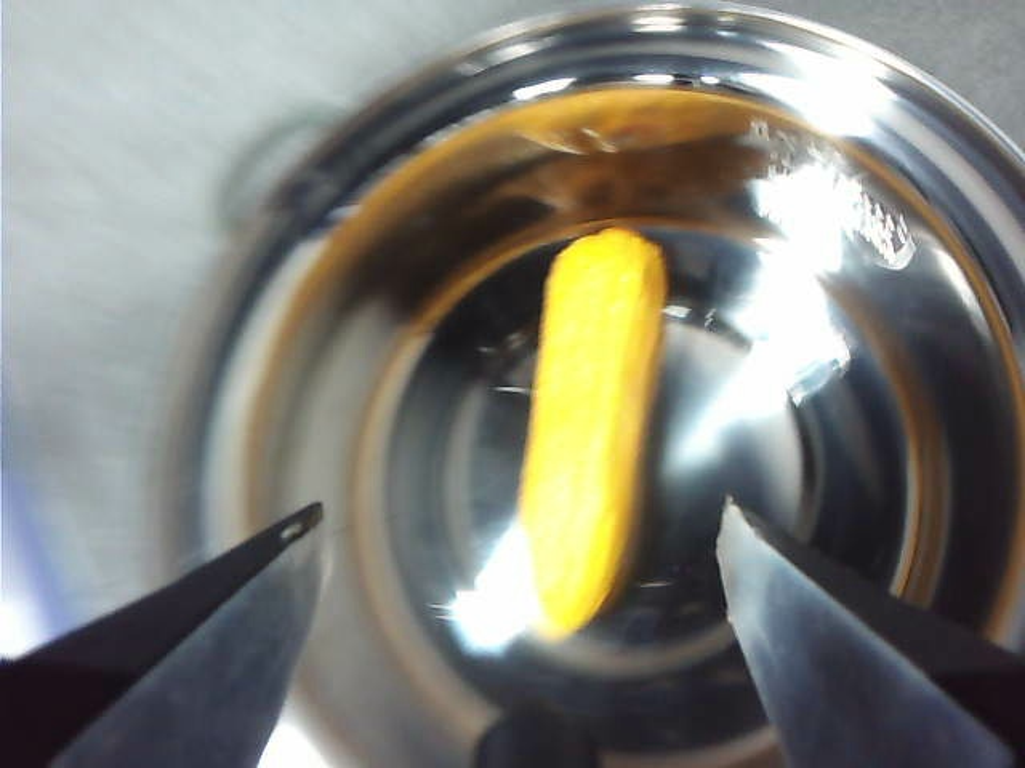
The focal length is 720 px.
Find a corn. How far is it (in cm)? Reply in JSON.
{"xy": [596, 416], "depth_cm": 22.4}
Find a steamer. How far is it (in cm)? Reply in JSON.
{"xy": [945, 210], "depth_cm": 18.6}
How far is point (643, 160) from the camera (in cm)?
24.2
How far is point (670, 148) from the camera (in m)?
0.234
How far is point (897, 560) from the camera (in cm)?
23.4
